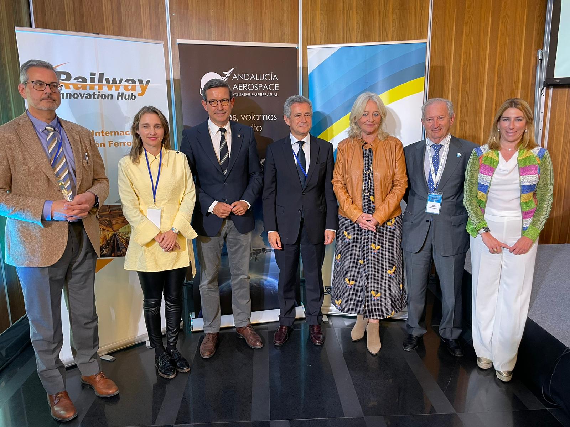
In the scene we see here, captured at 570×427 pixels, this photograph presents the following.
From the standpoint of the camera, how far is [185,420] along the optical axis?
2.21m

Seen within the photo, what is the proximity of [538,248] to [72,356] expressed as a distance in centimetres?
448

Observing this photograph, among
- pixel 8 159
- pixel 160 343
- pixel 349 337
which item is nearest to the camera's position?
pixel 8 159

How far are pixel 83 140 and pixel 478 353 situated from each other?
2954mm

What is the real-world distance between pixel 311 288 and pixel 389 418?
3.59 ft

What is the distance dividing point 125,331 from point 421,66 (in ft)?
11.0

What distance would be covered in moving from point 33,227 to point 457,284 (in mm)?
2782

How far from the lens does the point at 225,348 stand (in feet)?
9.93

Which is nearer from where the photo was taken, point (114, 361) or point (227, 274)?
point (114, 361)

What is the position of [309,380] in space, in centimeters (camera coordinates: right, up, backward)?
(17, -114, -258)

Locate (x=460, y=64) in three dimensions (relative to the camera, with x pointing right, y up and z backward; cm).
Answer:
(188, 159, -402)

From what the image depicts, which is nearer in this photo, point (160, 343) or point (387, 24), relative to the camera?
point (160, 343)

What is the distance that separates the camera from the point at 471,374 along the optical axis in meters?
2.59

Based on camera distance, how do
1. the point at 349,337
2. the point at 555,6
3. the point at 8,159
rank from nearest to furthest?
the point at 8,159 → the point at 349,337 → the point at 555,6

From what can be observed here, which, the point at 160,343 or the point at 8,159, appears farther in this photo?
the point at 160,343

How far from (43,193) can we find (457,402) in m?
2.73

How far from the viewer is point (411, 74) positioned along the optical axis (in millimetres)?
3336

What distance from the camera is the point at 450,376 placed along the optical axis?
2.58m

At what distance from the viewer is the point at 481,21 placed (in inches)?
156

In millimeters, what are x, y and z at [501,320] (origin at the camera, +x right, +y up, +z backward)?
(1414, -698, -2459)

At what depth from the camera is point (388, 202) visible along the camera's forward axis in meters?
2.71

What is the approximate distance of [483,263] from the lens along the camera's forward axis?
246 cm

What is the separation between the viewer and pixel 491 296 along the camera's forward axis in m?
2.49
